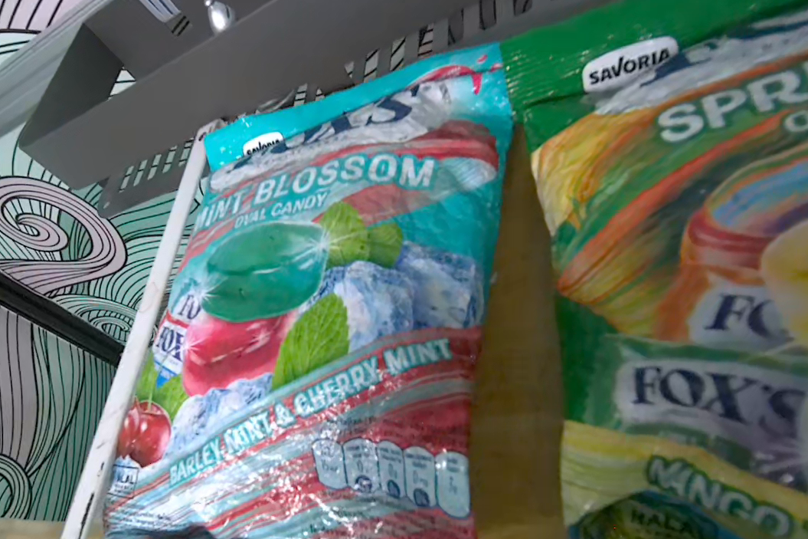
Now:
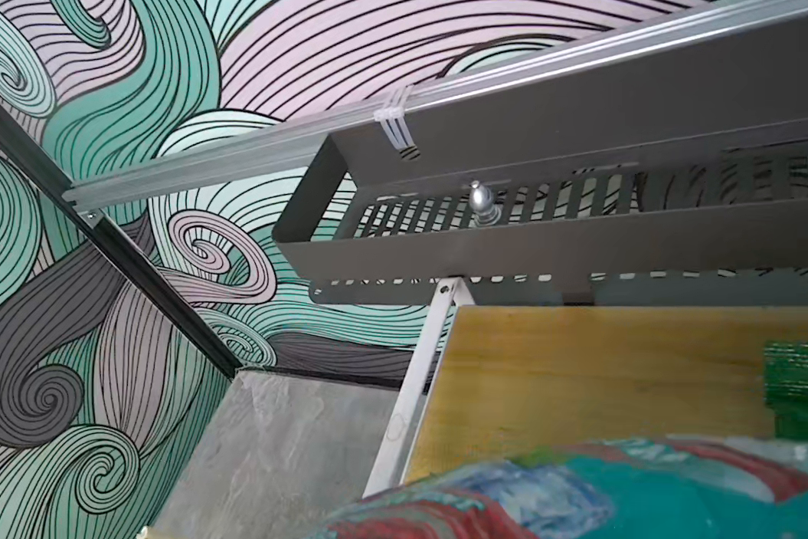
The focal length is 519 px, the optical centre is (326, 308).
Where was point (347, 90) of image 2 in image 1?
out of view
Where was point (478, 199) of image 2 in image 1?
[219, 22]
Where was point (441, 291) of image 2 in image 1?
[199, 140]
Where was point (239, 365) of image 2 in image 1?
[124, 348]
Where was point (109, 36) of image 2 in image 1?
out of view
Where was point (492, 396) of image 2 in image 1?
hidden
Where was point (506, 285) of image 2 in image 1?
hidden
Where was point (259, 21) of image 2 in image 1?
out of view
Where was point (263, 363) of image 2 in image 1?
hidden
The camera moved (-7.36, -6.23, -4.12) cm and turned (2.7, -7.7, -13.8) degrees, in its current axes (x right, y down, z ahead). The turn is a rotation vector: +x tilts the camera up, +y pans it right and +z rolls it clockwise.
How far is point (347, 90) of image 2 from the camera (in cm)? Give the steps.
In image 1: out of view, so can't triangulate
Estimated depth ~ 43.8 cm
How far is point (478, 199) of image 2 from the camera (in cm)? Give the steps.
In image 1: (219, 22)
Lens distortion: small, but non-square pixels can throw off triangulation
Estimated depth ~ 29.2 cm
